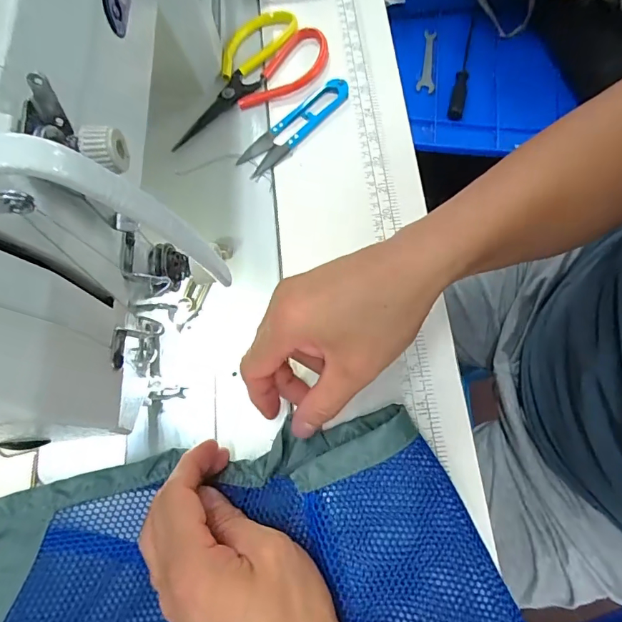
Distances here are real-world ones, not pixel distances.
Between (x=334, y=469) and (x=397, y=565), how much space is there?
2.76 inches

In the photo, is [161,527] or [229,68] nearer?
[161,527]

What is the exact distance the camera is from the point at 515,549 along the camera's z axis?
1.352 feet

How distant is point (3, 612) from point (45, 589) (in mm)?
24

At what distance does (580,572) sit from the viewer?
1.297 ft

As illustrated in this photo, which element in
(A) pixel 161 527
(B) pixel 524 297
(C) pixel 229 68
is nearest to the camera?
(A) pixel 161 527

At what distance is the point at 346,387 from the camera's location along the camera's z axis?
0.824ft

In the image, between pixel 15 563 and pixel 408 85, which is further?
pixel 408 85

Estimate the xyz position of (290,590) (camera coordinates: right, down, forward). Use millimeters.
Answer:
(-9, 135, 215)

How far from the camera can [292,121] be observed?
1.264 ft

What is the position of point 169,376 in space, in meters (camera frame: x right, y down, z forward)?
(-0.101, 0.047, 0.324)

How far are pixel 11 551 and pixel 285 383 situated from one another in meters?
0.198

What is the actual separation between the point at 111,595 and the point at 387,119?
410 millimetres

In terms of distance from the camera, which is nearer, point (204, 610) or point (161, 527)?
point (204, 610)

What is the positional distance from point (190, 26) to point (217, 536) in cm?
36.4

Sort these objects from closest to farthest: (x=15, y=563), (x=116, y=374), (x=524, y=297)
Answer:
(x=116, y=374) → (x=15, y=563) → (x=524, y=297)

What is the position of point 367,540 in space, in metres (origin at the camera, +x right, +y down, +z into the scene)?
(0.034, 0.136, 0.263)

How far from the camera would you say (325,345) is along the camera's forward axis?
0.810 ft

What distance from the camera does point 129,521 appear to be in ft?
0.972

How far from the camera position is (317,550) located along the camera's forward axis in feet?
0.825

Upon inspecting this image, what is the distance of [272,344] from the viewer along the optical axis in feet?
0.832

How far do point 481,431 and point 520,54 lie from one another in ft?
2.190

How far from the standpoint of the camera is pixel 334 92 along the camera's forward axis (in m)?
0.388
